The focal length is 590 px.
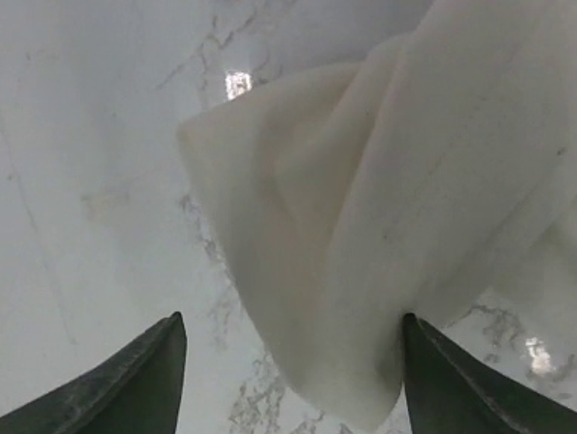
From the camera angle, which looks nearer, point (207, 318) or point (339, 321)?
point (339, 321)

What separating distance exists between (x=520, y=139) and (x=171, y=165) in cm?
9.6

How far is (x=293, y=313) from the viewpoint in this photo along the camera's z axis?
0.509 feet

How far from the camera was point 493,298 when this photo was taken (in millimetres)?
162

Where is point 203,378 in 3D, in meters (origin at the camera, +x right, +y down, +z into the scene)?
(-0.028, 0.054, 0.195)

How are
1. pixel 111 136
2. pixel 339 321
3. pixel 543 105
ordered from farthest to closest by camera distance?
pixel 111 136 > pixel 339 321 > pixel 543 105

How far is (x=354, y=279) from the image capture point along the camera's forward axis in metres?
0.14

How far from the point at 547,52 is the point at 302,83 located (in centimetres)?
5.8

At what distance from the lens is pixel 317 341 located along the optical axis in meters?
0.15

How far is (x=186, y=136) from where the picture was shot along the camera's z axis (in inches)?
6.55

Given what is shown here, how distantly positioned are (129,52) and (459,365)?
0.12 meters

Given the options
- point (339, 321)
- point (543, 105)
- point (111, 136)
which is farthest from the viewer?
point (111, 136)

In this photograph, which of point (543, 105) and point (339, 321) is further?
point (339, 321)

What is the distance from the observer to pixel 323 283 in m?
0.15

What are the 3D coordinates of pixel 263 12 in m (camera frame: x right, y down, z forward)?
(-0.006, -0.052, 0.154)

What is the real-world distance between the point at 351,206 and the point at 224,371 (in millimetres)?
83

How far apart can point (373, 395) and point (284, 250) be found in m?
0.04

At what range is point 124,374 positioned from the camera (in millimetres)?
103

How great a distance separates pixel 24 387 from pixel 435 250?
16.4cm

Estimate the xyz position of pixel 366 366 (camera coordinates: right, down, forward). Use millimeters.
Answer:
(20, 38, 148)

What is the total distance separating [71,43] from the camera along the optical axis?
0.555ft

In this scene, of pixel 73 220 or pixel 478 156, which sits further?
pixel 73 220

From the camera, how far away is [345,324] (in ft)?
0.47
